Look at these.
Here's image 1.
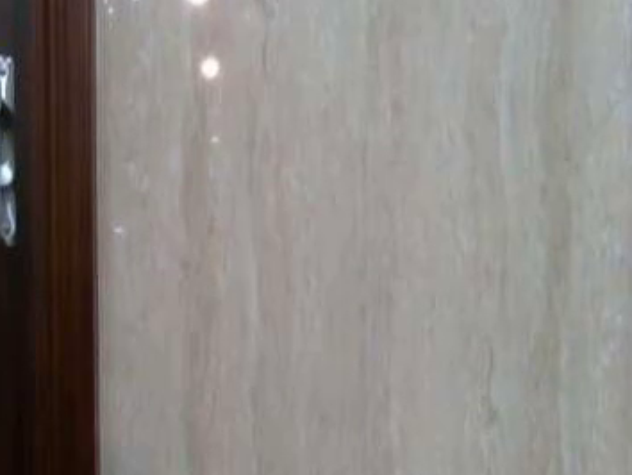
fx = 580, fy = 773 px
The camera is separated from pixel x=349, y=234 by 0.533 meters.
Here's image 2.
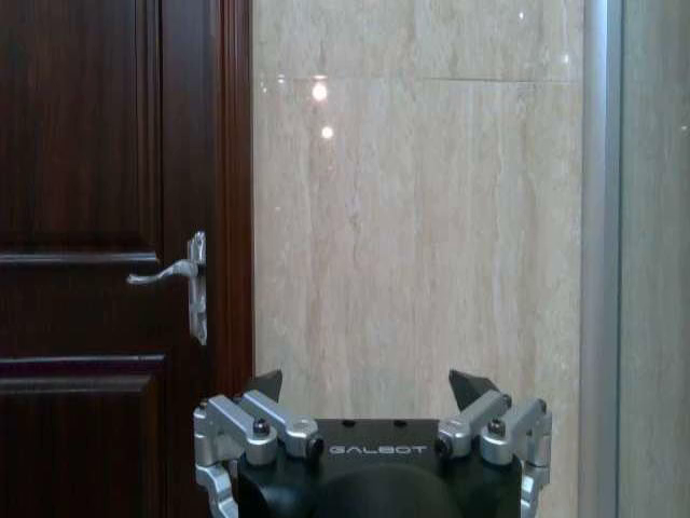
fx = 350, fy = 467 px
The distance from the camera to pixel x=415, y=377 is 0.536 meters.
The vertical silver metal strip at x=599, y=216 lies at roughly 0.514 meters from the camera.
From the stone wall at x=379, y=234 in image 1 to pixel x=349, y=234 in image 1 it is 0.028 meters.
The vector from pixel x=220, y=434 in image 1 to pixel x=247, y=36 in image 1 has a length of 0.269 meters.
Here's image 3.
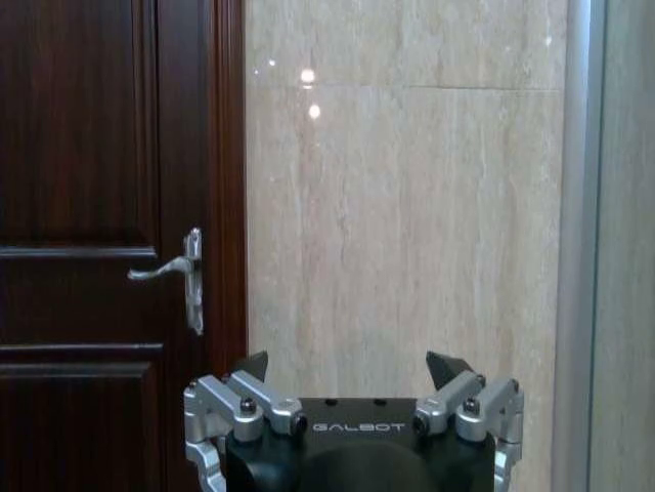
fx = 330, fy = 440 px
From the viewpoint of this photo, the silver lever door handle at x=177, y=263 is 0.578 meters away.
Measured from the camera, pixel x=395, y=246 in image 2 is 0.531 meters away.
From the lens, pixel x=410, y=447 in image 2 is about 0.130 meters away.
